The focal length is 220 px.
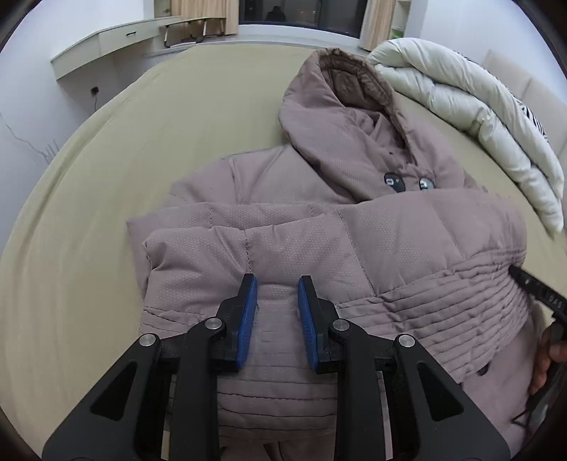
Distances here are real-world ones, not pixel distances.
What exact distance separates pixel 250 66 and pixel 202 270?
66.5 centimetres

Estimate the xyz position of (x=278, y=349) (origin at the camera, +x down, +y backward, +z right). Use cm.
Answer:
(5.5, -9.1, 0.0)

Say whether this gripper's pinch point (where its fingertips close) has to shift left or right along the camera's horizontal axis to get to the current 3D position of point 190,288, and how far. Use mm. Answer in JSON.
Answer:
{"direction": "left", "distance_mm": 50}

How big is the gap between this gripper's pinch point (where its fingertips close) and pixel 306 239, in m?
0.03

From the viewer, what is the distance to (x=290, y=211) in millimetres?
153

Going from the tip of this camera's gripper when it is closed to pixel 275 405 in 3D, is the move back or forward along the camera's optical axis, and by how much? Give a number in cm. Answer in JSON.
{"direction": "back", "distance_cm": 5.6}

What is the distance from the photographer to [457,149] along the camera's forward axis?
385mm

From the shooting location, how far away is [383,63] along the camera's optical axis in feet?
1.99

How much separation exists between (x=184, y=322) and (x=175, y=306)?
0.01 m

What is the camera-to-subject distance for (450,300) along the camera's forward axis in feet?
0.33

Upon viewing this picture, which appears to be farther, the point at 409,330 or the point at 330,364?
the point at 409,330

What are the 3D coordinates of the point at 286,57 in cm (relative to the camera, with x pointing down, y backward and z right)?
(-67.7, -66.1, 3.1)

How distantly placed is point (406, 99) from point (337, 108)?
1.768 feet

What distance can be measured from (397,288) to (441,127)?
631 mm

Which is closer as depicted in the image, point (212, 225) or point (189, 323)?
point (189, 323)

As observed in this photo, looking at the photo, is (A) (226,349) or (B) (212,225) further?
(B) (212,225)

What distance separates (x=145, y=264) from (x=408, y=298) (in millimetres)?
172

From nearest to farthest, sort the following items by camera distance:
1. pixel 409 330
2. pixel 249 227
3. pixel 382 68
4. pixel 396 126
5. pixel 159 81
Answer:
1. pixel 409 330
2. pixel 249 227
3. pixel 396 126
4. pixel 159 81
5. pixel 382 68

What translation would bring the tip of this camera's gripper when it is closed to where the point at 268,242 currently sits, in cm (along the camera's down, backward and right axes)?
(-2.8, -0.1, -0.6)

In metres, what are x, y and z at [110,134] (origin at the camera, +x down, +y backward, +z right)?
(-0.164, -0.265, -0.290)

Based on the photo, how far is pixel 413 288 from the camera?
11.3cm

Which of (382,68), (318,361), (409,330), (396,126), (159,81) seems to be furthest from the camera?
(382,68)

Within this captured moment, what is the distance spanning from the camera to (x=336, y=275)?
124 mm

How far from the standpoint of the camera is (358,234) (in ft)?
0.45

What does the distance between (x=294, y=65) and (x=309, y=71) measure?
0.41 m

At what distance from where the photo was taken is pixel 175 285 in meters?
0.11

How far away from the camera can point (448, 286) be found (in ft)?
0.35
